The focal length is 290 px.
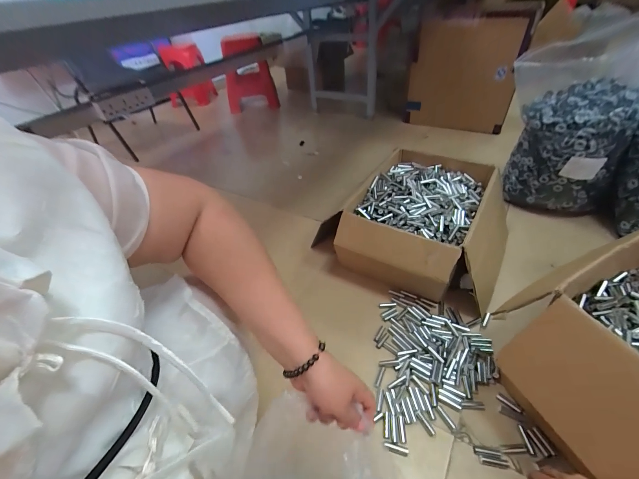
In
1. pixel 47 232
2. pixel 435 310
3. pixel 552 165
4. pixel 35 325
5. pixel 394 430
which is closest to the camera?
pixel 35 325

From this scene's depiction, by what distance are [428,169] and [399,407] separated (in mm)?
753

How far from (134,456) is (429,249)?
64.5 cm

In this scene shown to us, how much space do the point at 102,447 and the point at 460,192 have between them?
3.248ft

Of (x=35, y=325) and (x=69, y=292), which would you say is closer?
(x=35, y=325)

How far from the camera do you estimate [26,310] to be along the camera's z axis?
0.472ft

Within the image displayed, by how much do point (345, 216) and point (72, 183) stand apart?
65.9 cm

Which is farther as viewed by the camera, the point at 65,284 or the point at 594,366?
the point at 594,366

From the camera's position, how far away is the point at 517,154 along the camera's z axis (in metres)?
1.046

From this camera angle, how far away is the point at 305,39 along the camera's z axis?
1415 millimetres

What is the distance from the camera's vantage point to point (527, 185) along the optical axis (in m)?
1.028

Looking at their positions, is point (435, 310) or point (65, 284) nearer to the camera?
point (65, 284)

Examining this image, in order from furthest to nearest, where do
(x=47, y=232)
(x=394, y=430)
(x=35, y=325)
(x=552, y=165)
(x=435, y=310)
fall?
(x=552, y=165) → (x=435, y=310) → (x=394, y=430) → (x=47, y=232) → (x=35, y=325)

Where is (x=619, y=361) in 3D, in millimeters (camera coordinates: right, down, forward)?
(450, 183, 427)

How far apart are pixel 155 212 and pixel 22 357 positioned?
200mm

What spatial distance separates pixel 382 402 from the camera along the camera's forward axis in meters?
0.657

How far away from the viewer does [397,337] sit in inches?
30.33

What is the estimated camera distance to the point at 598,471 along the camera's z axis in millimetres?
418

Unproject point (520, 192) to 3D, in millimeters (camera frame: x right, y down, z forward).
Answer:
(749, -175, 1064)

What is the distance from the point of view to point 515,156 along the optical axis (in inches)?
41.45

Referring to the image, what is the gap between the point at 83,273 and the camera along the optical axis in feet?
0.649

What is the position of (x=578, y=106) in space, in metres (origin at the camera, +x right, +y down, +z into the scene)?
(0.764, -0.393, 0.842)

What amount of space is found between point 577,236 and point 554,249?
0.080 metres
